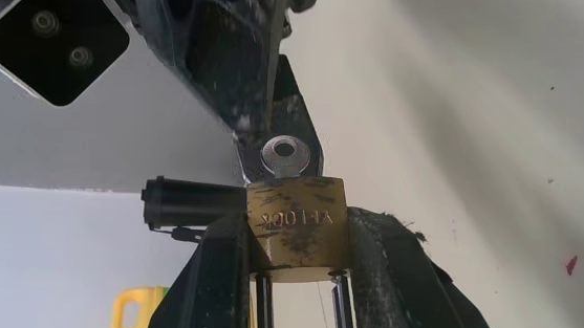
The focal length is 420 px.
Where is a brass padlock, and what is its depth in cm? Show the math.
Location: (295, 230)
Endpoints: (249, 223), (347, 223)
Size in pixels = 347 - 249 = 98 px
Physical size ~ 2.3 cm
Distance from the camera = focal length * physical size / size in pixels = 420 * 2.3 / 98 = 9.9 cm
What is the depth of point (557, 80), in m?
0.14
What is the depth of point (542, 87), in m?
0.14
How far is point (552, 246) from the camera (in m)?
0.14
